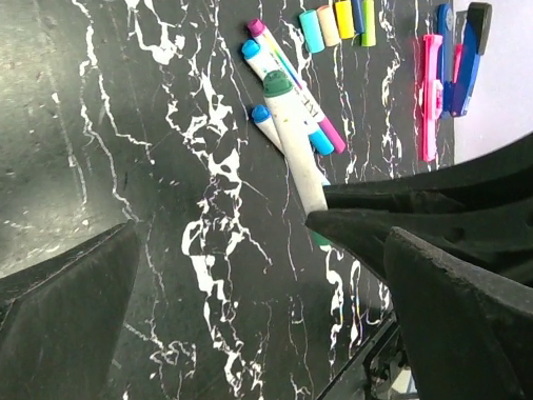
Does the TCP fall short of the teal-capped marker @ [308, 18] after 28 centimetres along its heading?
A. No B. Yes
A.
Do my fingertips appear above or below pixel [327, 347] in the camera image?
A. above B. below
A.
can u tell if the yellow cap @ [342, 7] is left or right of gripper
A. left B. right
B.
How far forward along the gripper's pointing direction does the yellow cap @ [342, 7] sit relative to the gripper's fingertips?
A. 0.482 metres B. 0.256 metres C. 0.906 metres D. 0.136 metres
B.
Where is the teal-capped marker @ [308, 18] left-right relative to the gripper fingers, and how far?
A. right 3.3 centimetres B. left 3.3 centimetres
A.
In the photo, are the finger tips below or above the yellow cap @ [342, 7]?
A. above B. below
B.
